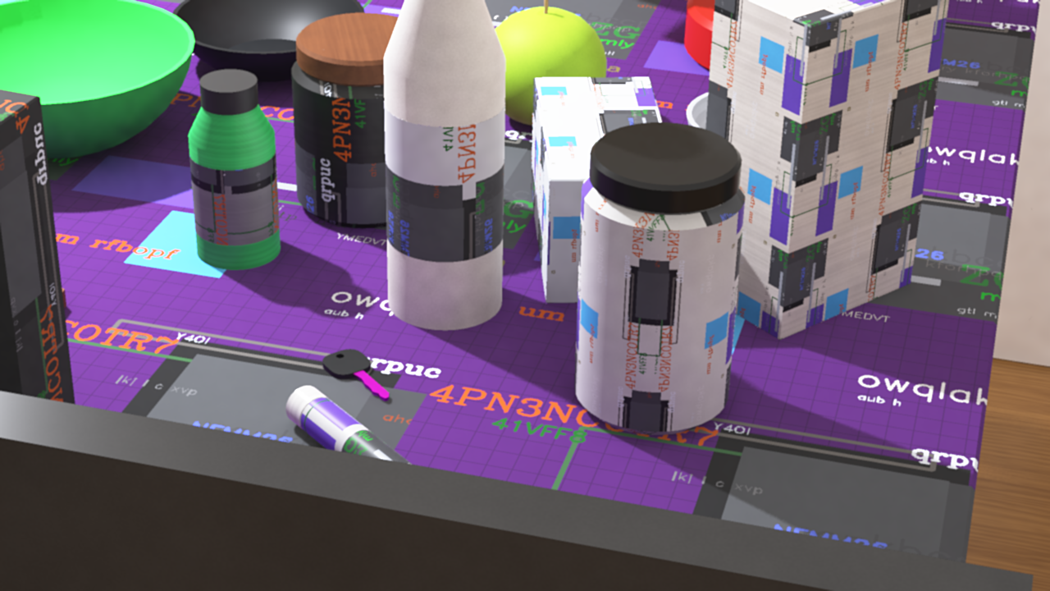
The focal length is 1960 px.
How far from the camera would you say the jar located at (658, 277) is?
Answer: 87.7 centimeters.
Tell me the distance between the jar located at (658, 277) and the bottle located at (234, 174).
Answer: 26.7 centimeters.
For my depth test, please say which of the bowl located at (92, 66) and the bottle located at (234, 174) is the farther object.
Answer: The bowl.
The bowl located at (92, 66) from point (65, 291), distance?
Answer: 25.7 centimeters.
